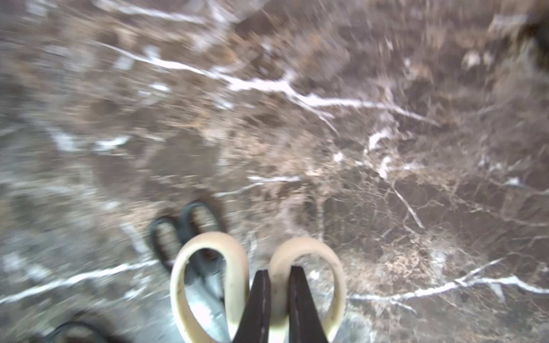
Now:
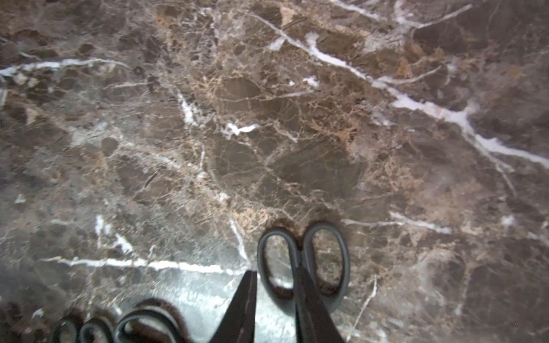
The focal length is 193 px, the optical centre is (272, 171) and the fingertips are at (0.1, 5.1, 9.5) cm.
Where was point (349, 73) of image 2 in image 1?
[189, 72]
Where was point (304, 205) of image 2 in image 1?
[181, 192]
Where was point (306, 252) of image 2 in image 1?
[187, 230]
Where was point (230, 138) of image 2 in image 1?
[105, 153]
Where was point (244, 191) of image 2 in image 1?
[130, 194]
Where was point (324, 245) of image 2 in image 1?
[204, 219]
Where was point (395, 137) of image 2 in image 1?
[237, 115]
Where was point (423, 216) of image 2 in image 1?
[275, 173]
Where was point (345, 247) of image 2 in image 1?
[218, 216]
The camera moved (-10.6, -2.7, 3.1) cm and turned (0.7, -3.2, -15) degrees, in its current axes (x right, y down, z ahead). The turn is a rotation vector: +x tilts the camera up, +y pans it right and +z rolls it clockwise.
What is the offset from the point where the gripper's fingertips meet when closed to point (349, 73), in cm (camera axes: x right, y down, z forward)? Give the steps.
In image 1: (189, 72)
Lens distortion: small
Corrected for the turn = (189, 72) rotated by (-0.7, 3.2, 15) degrees = (229, 60)
Parallax in x = 229 - 349 = -120 px
Pixels from centre = 229 - 272 = -43 px
Depth = (focal length × move right - pixels from centre × move ahead) / parallax = (193 × (-10.6) - (-43) × 3.1) / (-120) = (-2045.8 - (-133.3)) / (-120) = -1912.5 / (-120) = 15.9 cm
Right of the camera ≈ 6.4 cm
Down from the camera ≈ -7.6 cm
From the fingertips = (right, down, depth) - fingertips = (6.4, -7.6, 15.9) - (0.1, 5.1, 9.5) = (6.3, -12.7, 6.4) cm
Would closing now pinch that exact spot? no
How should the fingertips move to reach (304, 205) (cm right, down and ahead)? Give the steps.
In image 1: (181, 192)
Lens distortion: small
Corrected for the turn = (181, 192) rotated by (-0.7, 3.2, 15) degrees = (191, 171)
Parallax in x = 191 - 304 = -113 px
Pixels from centre = 191 - 272 = -81 px
Depth = (focal length × move right - pixels from centre × move ahead) / parallax = (193 × (-10.6) - (-81) × 3.1) / (-113) = (-2045.8 - (-251.1)) / (-113) = -1794.7 / (-113) = 15.9 cm
Right of the camera ≈ 2.7 cm
Down from the camera ≈ 2.6 cm
From the fingertips = (right, down, depth) - fingertips = (2.7, 2.6, 15.9) - (0.1, 5.1, 9.5) = (2.6, -2.5, 6.4) cm
Would closing now pinch that exact spot? no
